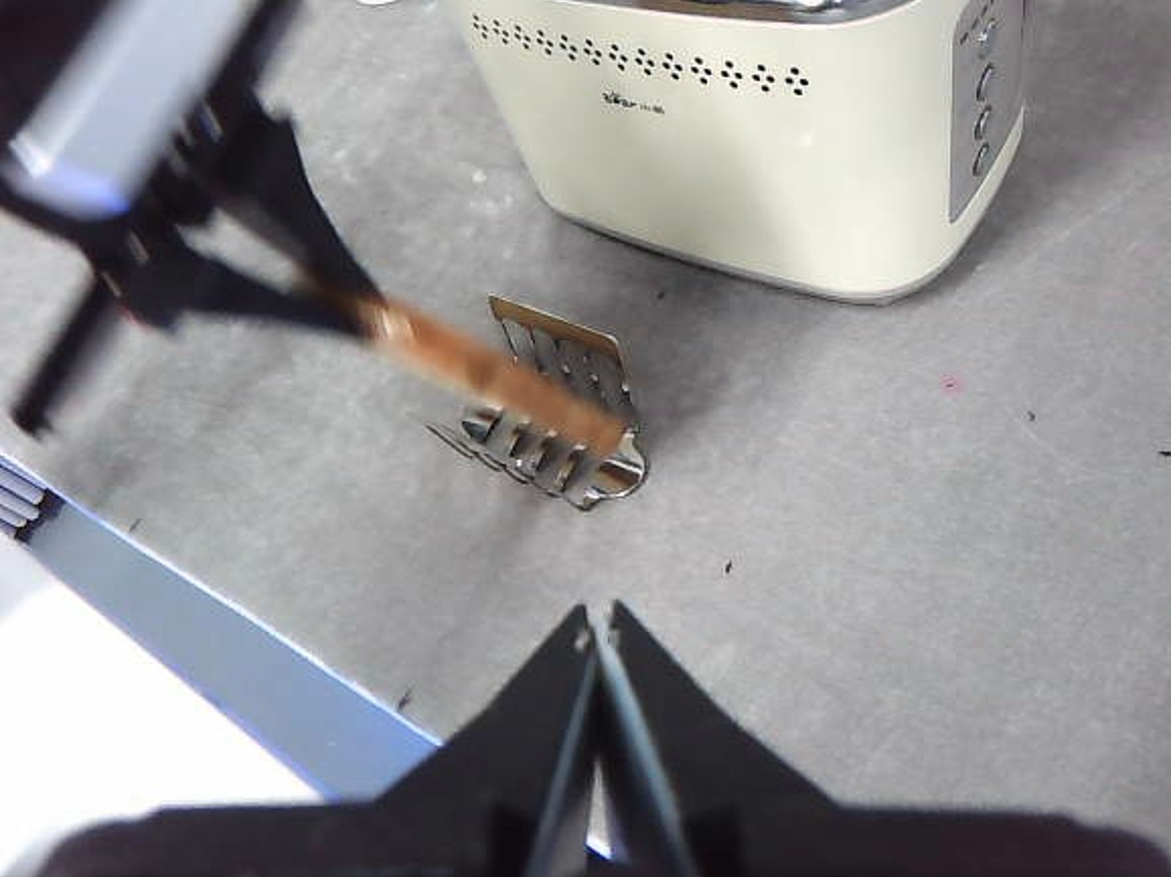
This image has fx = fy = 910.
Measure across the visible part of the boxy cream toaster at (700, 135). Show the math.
True size ≈ 24.8 cm
Edges: (511, 135), (1022, 135)
Size in the image = 1022 - 511 = 511 px
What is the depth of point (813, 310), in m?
0.46
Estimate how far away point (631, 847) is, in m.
0.10
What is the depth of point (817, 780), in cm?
35.7
